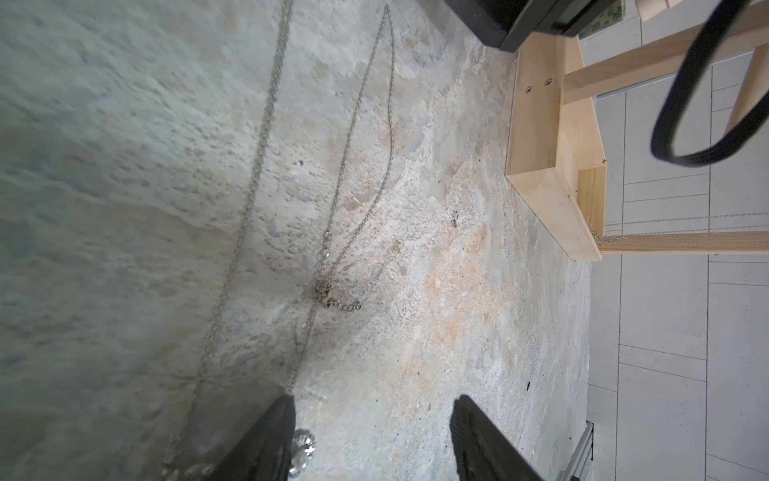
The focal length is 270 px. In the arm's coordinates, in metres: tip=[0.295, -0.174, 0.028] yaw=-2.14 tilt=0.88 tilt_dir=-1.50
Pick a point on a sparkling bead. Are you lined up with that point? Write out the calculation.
Sparkling bead: pixel (300, 456)
Going straight down, the gripper lands at: (334, 382)
Error right in the picture ≈ -0.015 m
Error up in the picture ≈ -0.021 m
Picture right, in the arm's axes = (cos(yaw), sin(yaw)) = (cos(-2.14), sin(-2.14)) = (-0.539, -0.842)
Picture up, in the arm's axes = (-sin(yaw), cos(yaw)) = (0.842, -0.539)
Move = error right × picture right + error up × picture up = -0.015 × (-0.539, -0.842) + (-0.021) × (0.842, -0.539) = (-0.010, 0.024) m
Goal = tip + move = (0.295, -0.174) + (-0.010, 0.024) = (0.285, -0.150) m
Length of the move = √((-0.010)² + 0.024²) = 0.026 m
Lined up (within 0.02 m)? 0.026 ≥ 0.02, so no
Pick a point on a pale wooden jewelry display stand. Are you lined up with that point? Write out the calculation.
Pale wooden jewelry display stand: pixel (548, 166)
Going straight down, the gripper lands at: (334, 382)
Error right in the picture ≈ 0.189 m
Error up in the picture ≈ 0.116 m
Picture right, in the arm's axes = (cos(yaw), sin(yaw)) = (cos(-2.14), sin(-2.14)) = (-0.539, -0.842)
Picture up, in the arm's axes = (-sin(yaw), cos(yaw)) = (0.842, -0.539)
Move = error right × picture right + error up × picture up = 0.189 × (-0.539, -0.842) + 0.116 × (0.842, -0.539) = (-0.004, -0.222) m
Goal = tip + move = (0.295, -0.174) + (-0.004, -0.222) = (0.291, -0.396) m
Length of the move = √((-0.004)² + (-0.222)²) = 0.222 m
Lined up (within 0.02 m)? 0.222 ≥ 0.02, so no
